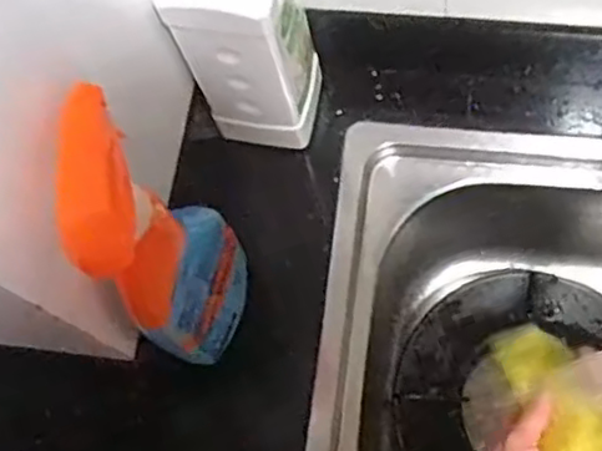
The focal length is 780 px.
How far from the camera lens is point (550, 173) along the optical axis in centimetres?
66.3

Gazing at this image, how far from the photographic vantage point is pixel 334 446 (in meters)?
0.603

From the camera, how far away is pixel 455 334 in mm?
749

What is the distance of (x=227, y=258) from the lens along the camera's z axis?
594 millimetres

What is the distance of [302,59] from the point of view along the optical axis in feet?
1.995

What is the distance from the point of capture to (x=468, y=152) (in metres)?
0.661

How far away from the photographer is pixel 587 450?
51.8 centimetres

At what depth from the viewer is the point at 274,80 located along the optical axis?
566 mm

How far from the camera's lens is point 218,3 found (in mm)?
500
